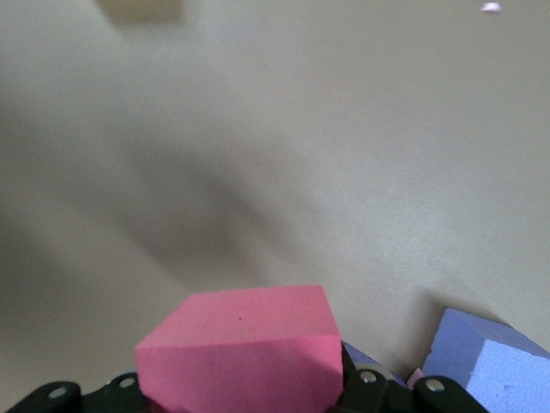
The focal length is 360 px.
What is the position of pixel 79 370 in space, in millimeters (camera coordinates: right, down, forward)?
(-170, 142, 307)

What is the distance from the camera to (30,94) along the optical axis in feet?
0.954

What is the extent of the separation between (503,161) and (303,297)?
0.720 ft

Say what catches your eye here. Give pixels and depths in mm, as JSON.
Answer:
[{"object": "purple block", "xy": [495, 371], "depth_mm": 232}, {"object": "red block", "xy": [239, 355], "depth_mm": 101}]

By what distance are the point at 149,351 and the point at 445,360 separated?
243 mm

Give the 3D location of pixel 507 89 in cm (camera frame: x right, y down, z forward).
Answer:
(17.7, -8.9, 26.6)

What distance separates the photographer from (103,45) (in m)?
0.284

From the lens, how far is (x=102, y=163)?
291 millimetres

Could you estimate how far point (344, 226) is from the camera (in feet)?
0.926

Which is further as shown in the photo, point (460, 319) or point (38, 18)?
point (38, 18)

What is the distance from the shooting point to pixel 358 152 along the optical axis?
0.909ft

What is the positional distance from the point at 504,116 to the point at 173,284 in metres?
0.294

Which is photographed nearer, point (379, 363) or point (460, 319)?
point (460, 319)

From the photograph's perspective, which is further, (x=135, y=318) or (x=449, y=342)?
(x=135, y=318)

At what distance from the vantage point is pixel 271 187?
28.4 cm

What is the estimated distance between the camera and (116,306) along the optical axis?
30.0 cm

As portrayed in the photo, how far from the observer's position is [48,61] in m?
0.288

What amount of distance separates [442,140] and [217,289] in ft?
0.704
